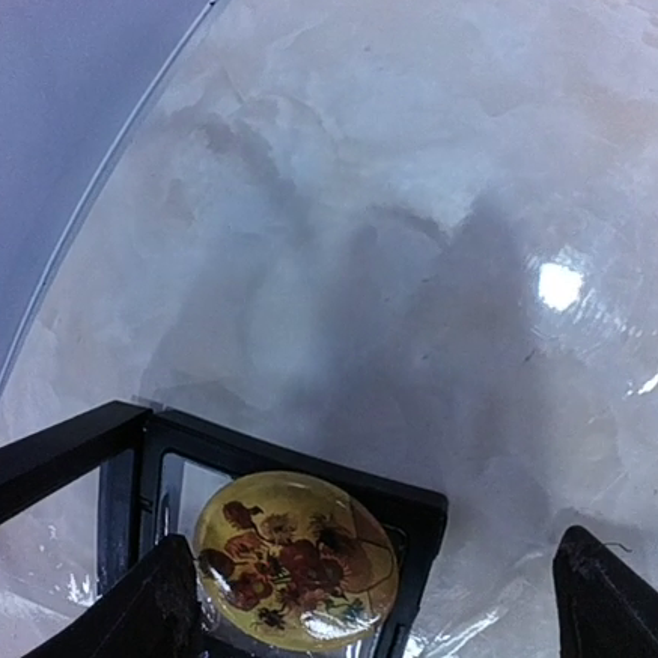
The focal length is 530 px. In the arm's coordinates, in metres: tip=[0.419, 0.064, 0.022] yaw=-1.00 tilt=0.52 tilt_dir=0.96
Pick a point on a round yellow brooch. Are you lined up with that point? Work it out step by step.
Round yellow brooch: at (294, 560)
Where the gripper would land: (373, 560)
Error right in the picture ≈ -0.015 m
Error up in the picture ≈ -0.001 m
Picture right, in the arm's axes = (cos(yaw), sin(yaw)) = (cos(-1.00), sin(-1.00)) = (0.540, -0.841)
Picture up, in the arm's axes = (-sin(yaw), cos(yaw)) = (0.841, 0.540)
Move = error right × picture right + error up × picture up = -0.015 × (0.540, -0.841) + (-0.001) × (0.841, 0.540) = (-0.009, 0.012) m
New position = tip + move = (0.419, 0.064) + (-0.009, 0.012) = (0.410, 0.076) m
Length of the move = √((-0.009)² + 0.012²) = 0.015 m
Lined up (within 0.02 m)? 0.015 < 0.02, so yes
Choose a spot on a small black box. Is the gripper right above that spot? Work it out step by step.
Small black box: at (20, 508)
Where the gripper would land: (373, 560)
Error right in the picture ≈ -0.047 m
Error up in the picture ≈ 0.019 m
Picture right, in the arm's axes = (cos(yaw), sin(yaw)) = (cos(-1.00), sin(-1.00)) = (0.540, -0.841)
Picture up, in the arm's axes = (-sin(yaw), cos(yaw)) = (0.841, 0.540)
Move = error right × picture right + error up × picture up = -0.047 × (0.540, -0.841) + 0.019 × (0.841, 0.540) = (-0.009, 0.050) m
New position = tip + move = (0.419, 0.064) + (-0.009, 0.050) = (0.410, 0.114) m
Length of the move = √((-0.009)² + 0.050²) = 0.051 m
Lined up (within 0.02 m)? 0.051 ≥ 0.02, so no
